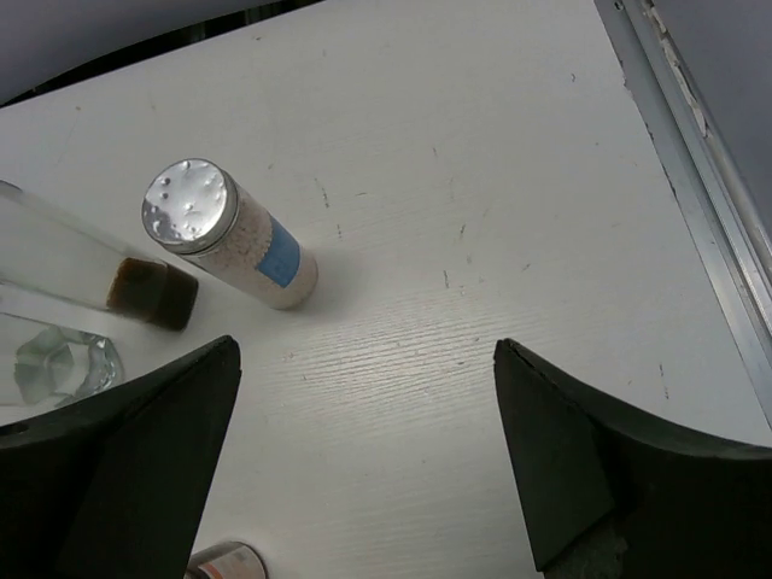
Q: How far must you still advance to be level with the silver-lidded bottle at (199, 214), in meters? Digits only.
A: 0.125
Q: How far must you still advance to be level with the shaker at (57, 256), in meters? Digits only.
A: 0.124
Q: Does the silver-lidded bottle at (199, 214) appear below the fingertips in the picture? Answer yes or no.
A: No
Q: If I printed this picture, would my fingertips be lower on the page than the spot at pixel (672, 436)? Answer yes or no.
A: No
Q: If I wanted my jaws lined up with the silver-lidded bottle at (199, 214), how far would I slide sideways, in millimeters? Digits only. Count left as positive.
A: +102
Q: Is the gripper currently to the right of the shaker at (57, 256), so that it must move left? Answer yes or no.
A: Yes
